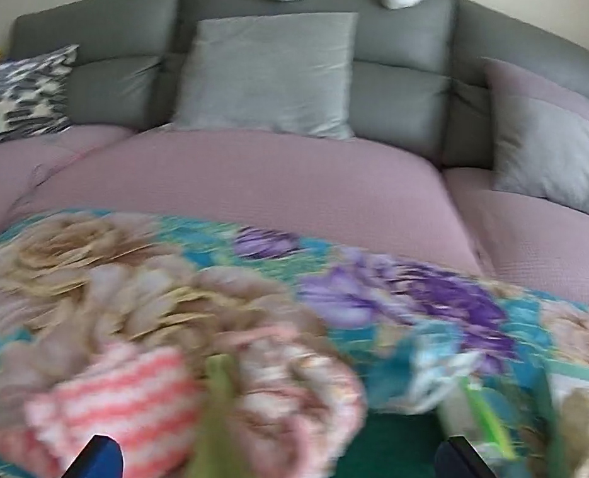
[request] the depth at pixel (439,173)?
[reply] About 90.5 centimeters
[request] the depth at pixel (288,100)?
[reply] About 80.4 centimeters
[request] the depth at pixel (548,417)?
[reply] About 21.0 centimeters
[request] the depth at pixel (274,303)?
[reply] About 31.9 centimeters
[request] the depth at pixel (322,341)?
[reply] About 28.5 centimeters
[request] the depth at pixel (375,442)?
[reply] About 17.8 centimeters
